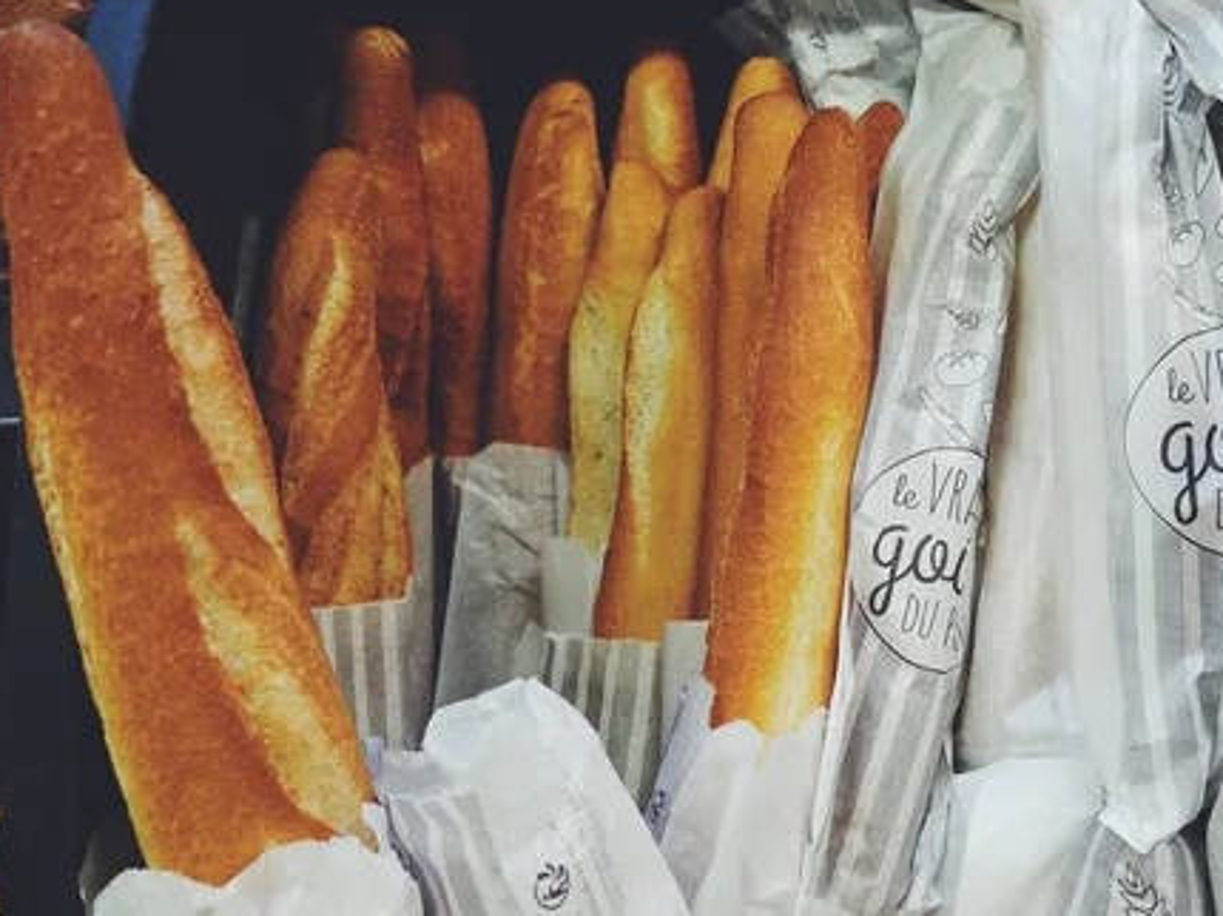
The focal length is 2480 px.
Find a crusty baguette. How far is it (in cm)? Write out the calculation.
Location: (163, 493)
Edge pixels: (27, 24), (257, 851)
Span in pixels = √((257 − 27)² + (851 − 24)²) = 858 px
Actual span ≈ 36.1 cm
Distance = focal length × actual span ÷ span in pixels = 2480 × 36.1 ÷ 858 = 104.3 cm
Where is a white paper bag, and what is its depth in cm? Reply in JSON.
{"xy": [1144, 393], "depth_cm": 110.7}
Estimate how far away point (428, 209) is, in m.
1.308
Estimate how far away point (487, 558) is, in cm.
130.0
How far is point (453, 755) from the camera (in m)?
1.092
